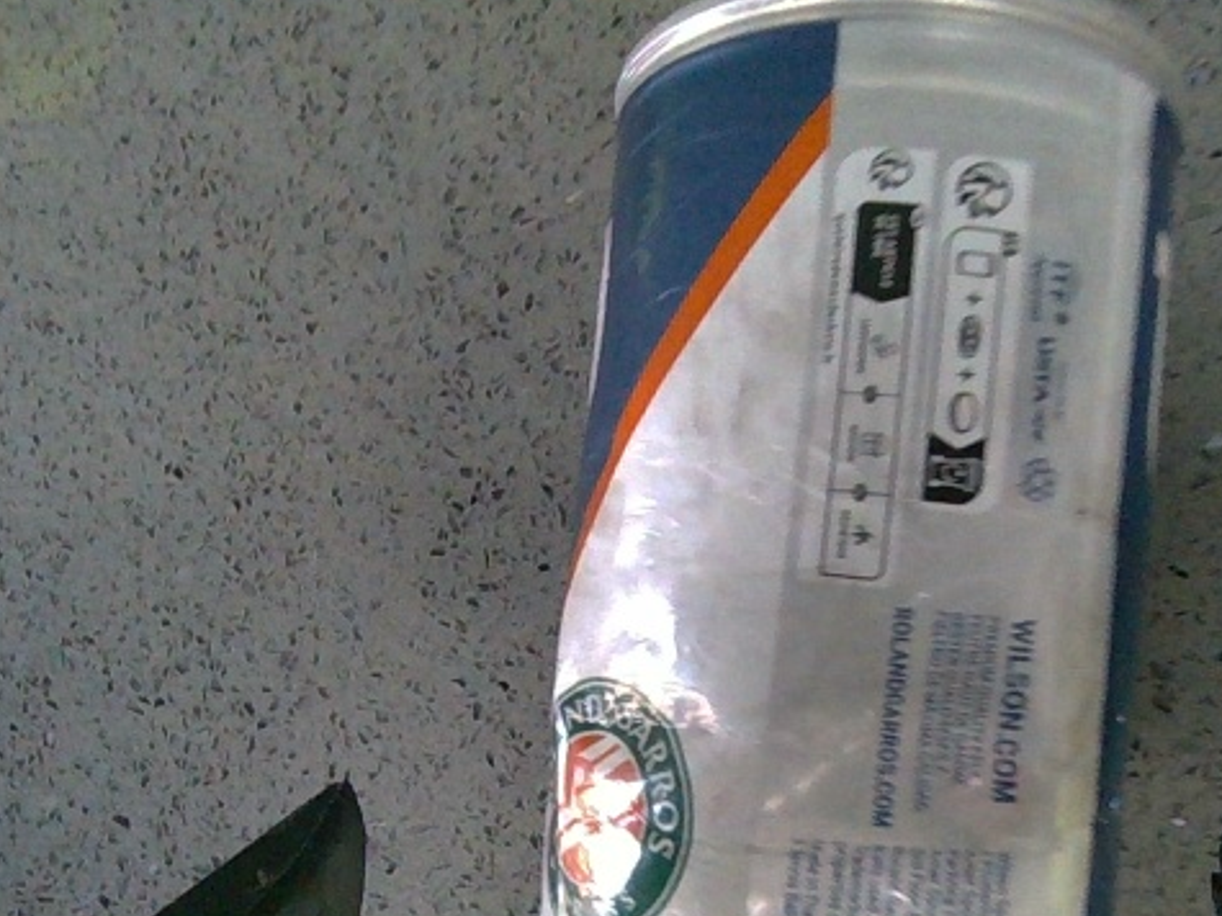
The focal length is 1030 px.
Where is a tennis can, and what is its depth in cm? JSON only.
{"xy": [893, 608], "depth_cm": 9.3}
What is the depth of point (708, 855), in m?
0.10
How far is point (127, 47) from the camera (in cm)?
21.2
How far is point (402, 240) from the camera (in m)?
0.19
